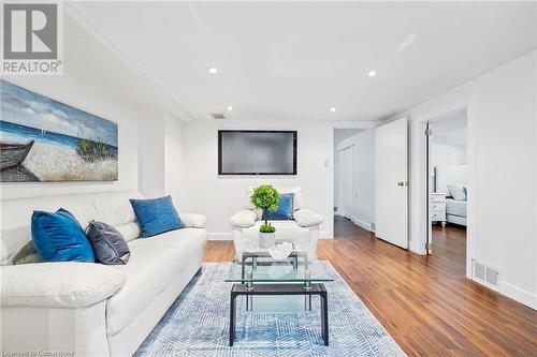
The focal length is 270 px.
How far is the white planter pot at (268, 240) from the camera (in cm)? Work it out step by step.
Endpoints: (258, 240), (275, 240)
True span: about 17.8 cm
Span in pixels = 275 - 258 = 17 px
Distance = focal length * true span / span in pixels = 270 * 17.8 / 17 = 282.7 cm
